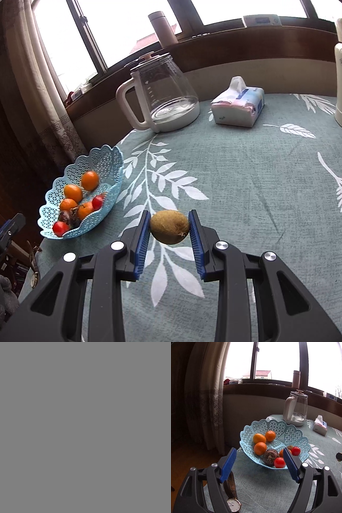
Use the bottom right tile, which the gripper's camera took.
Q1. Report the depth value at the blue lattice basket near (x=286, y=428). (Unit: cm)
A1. about 30.7 centimetres

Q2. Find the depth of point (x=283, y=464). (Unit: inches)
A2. about 6.2 inches

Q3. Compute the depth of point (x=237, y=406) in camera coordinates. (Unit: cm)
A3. about 82.6 centimetres

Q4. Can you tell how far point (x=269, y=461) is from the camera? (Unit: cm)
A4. about 18.1 centimetres

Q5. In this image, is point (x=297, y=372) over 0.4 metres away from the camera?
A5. yes

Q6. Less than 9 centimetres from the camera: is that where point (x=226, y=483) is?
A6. no

